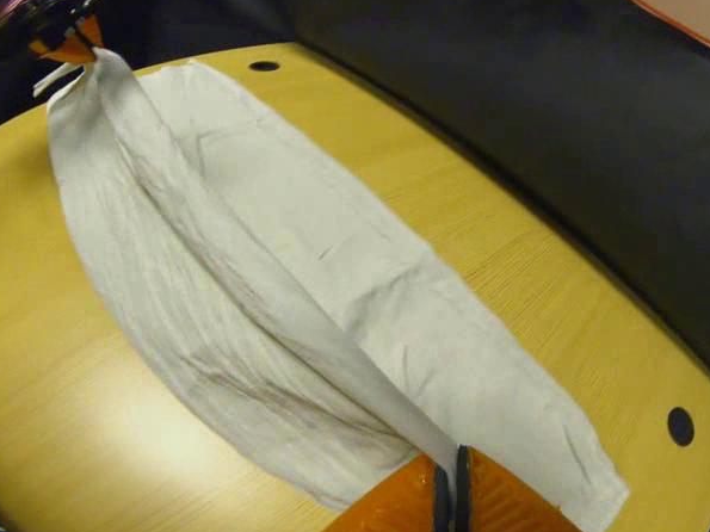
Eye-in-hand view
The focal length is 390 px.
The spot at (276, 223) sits 33 centimetres from the camera.
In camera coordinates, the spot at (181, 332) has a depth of 25 centimetres.
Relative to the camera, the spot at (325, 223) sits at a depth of 34 centimetres.
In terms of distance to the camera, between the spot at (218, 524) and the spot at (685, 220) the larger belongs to the spot at (685, 220).
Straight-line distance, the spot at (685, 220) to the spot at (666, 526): 37 centimetres.
